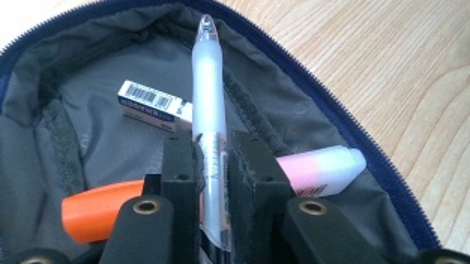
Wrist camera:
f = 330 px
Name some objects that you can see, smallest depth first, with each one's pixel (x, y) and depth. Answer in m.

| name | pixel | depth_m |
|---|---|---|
| orange marker | [89, 216] | 0.118 |
| pink highlighter | [326, 171] | 0.130 |
| small white box | [168, 113] | 0.154 |

